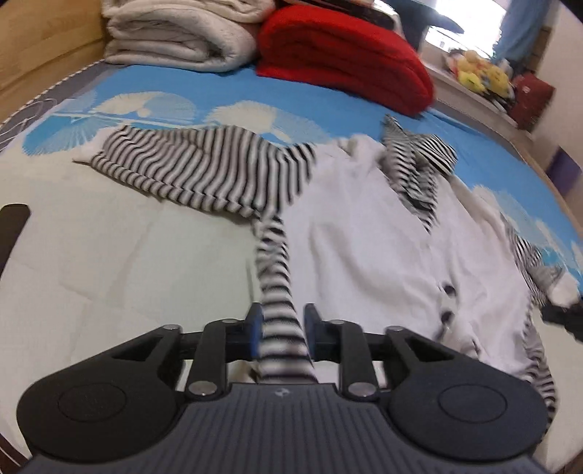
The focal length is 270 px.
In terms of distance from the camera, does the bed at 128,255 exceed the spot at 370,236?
No

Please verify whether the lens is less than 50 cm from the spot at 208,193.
Yes

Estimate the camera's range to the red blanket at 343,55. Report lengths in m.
0.635 m.

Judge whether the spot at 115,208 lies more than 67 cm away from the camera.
No

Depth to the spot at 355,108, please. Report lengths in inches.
It's 27.0 in away.

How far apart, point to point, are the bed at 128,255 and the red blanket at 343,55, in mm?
approx 752 mm

